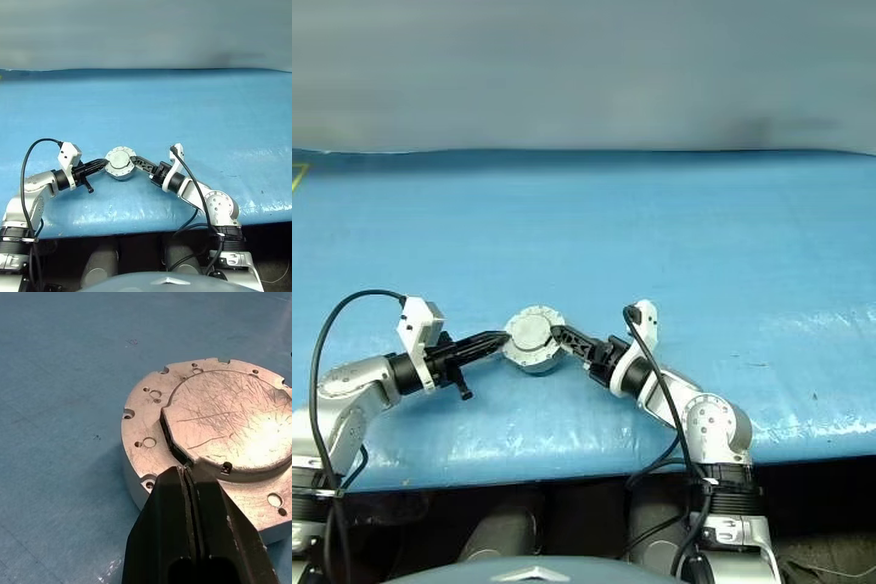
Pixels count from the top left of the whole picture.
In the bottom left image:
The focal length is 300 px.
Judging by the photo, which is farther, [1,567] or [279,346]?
[279,346]

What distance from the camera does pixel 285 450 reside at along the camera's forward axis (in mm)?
112

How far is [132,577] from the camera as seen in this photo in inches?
2.35

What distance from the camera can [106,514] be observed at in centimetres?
12.2

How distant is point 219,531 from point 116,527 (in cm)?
6.3

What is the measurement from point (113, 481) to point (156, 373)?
0.06 metres

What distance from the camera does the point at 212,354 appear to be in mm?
228

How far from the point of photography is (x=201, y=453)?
109 millimetres

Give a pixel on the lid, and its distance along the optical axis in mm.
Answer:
[234, 424], 118 mm

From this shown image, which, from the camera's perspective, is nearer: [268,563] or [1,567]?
[268,563]

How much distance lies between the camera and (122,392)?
17.6cm

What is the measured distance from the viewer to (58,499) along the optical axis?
0.402 ft

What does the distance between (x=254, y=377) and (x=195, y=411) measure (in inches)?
1.63

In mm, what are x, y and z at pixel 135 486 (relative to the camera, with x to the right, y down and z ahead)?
(-4, 19, 113)

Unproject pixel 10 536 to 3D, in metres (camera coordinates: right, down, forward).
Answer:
(-0.050, 0.036, 0.109)

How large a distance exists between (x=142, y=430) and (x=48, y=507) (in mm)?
49

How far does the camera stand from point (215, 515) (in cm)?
6.9

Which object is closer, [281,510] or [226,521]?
[226,521]
